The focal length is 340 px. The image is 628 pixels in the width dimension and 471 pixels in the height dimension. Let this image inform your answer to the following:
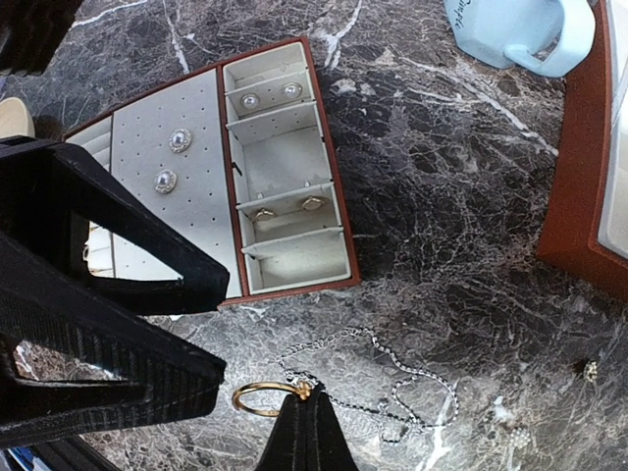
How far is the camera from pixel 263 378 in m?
0.19

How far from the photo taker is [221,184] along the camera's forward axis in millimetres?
184

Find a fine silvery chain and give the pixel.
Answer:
[392,383]

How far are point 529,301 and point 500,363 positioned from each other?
0.04 metres

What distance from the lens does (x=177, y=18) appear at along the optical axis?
9.60 inches

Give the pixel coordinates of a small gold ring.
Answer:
[263, 397]

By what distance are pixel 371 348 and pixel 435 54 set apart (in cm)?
19.2

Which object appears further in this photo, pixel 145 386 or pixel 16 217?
pixel 16 217

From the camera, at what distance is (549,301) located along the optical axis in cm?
15.9

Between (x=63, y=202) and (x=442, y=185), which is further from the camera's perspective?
(x=442, y=185)

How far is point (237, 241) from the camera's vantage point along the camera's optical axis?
177 millimetres

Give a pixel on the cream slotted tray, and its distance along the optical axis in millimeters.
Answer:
(345,245), 164 millimeters

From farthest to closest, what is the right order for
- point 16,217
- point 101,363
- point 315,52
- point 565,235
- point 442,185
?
point 315,52
point 442,185
point 565,235
point 16,217
point 101,363

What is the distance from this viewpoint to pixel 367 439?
0.17 m

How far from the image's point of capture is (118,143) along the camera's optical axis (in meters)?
0.21

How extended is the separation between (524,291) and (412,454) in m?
0.12

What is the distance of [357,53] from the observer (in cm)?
20.3

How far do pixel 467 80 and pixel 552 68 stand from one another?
0.265 ft

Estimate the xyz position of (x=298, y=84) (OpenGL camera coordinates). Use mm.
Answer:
(-4, 91, -190)

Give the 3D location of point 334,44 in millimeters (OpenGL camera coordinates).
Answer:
(20, 133, -207)
